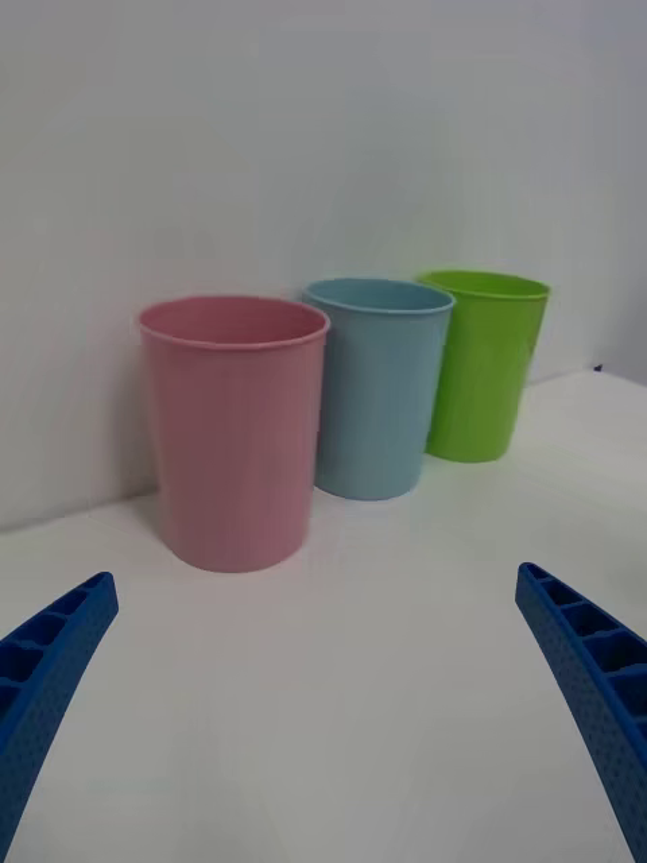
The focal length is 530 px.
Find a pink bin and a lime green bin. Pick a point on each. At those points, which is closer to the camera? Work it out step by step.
Pink bin: pixel (235, 409), depth ≈ 41.5 cm
Lime green bin: pixel (492, 331), depth ≈ 62.0 cm
Depths: 41.5 < 62.0
Answer: pink bin
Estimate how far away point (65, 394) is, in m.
0.514
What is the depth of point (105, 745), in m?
0.344
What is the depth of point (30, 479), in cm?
52.6
